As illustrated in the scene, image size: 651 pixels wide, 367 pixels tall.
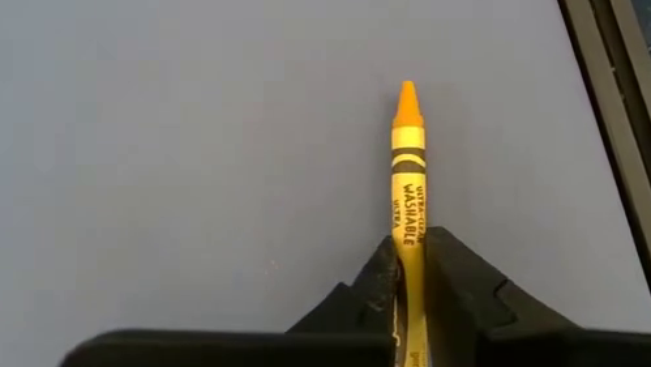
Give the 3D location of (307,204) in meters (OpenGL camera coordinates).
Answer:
(-0.004, -0.005, -0.107)

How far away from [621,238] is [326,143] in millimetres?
78

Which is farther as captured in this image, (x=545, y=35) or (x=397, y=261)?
(x=545, y=35)

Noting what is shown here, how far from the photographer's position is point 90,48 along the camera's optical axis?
0.115 metres

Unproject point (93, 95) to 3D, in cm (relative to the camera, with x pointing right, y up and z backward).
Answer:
(-6.1, 2.3, -11.4)

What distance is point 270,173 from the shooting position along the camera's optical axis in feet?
0.355

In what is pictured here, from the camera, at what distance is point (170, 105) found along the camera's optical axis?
0.112 metres

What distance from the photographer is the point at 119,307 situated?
0.107m

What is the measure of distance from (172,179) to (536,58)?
10.0cm

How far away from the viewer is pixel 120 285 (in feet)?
0.352

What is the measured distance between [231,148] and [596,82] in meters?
0.096

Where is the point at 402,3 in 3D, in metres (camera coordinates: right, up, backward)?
(0.021, 0.048, -0.111)

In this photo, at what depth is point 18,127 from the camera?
0.374 ft

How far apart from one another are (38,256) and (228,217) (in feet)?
0.159

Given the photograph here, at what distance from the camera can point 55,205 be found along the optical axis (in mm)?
111

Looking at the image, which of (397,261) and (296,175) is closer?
(397,261)

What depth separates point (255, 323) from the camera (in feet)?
0.342

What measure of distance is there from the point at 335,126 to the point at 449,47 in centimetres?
3.7

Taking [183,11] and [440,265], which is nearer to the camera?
[440,265]

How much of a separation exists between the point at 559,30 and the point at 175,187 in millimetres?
109

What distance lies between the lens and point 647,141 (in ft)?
0.341
